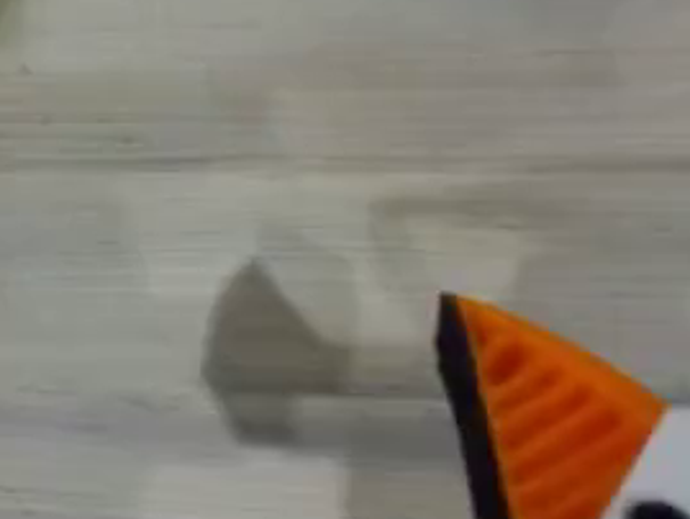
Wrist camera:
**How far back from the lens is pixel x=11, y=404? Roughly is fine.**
39 cm

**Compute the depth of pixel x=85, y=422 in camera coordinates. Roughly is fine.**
39 cm

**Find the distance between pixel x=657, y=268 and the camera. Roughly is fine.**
37 cm

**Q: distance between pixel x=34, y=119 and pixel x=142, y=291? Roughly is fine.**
9 cm

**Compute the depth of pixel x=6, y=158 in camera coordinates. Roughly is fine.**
39 cm

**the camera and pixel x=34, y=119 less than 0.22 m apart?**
nope

